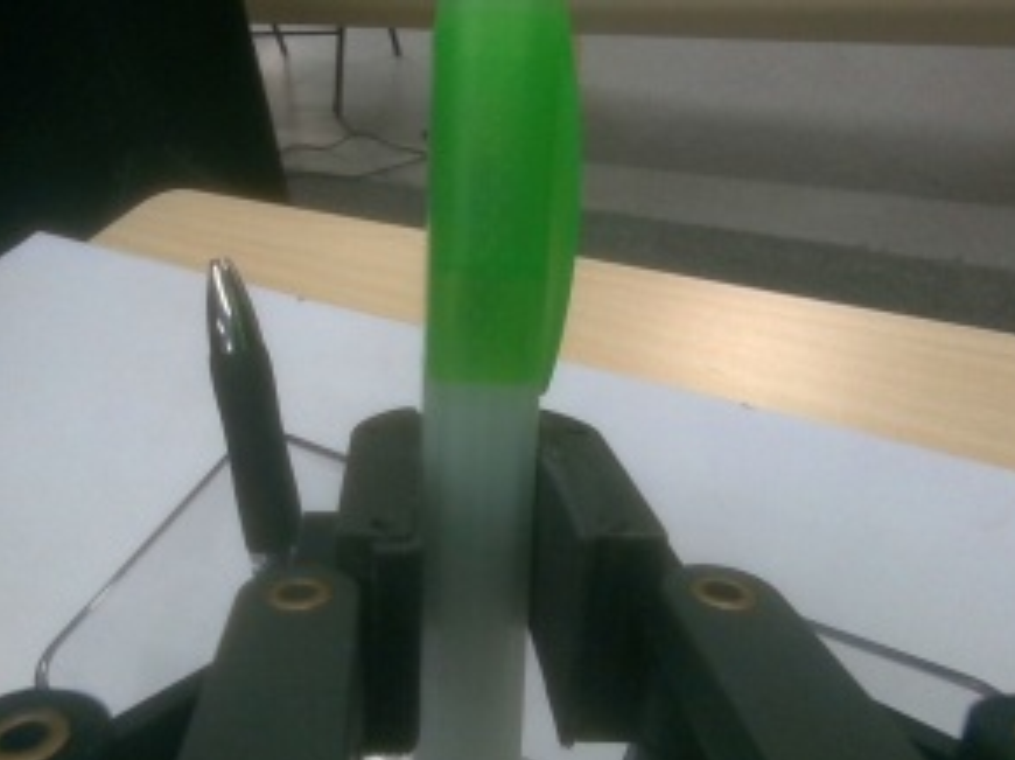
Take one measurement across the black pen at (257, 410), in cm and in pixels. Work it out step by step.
True size ≈ 1.0 cm
Opposite edges: (223, 417), (278, 406)
Apparent size = √((278 - 223)² + (417 - 406)²) = 56 px
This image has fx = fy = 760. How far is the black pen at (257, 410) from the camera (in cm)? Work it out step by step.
Depth = focal length × true size / apparent size = 760 × 1.0 / 56 = 13.6 cm
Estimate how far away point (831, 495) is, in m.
0.240
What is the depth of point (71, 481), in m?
0.295
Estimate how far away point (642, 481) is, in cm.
25.5
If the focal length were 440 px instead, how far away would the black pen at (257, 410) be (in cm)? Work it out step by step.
Depth = focal length × true size / apparent size = 440 × 1.0 / 56 = 7.9 cm
